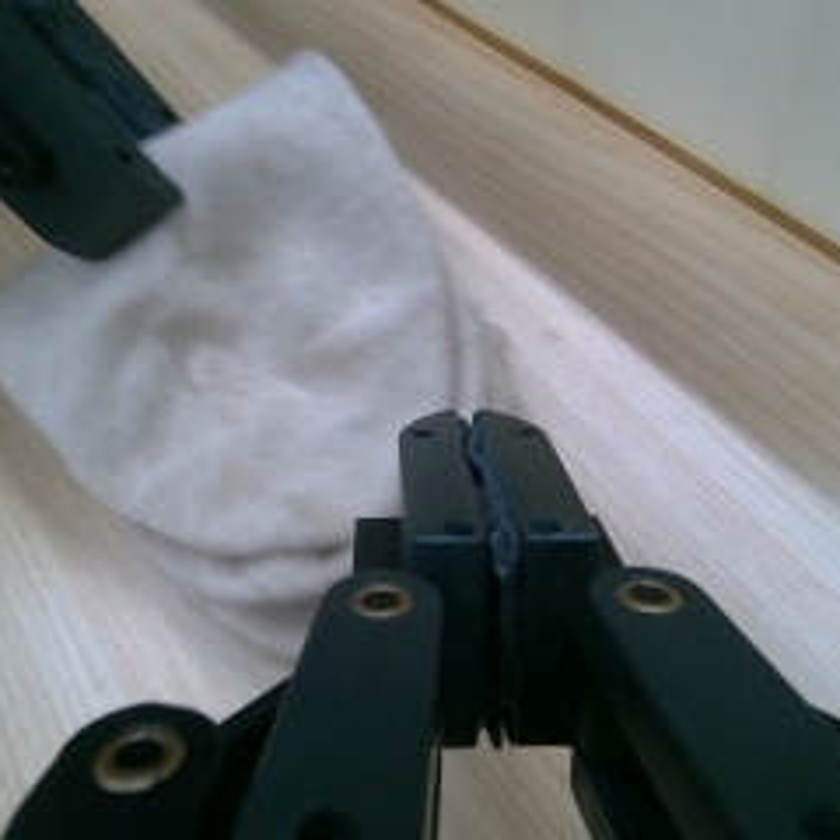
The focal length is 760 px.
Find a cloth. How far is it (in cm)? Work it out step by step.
Location: (218, 362)
Edges: (110, 504), (418, 209)
Size in the image = sqrt((418 - 110)**2 + (504 - 209)**2) = 426 px
Real size ~ 7.2 cm
Distance from the camera = focal length * real size / size in the image = 760 * 7.2 / 426 = 12.8 cm
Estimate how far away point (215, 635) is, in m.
0.135
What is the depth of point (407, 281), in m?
0.122
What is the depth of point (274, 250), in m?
0.137
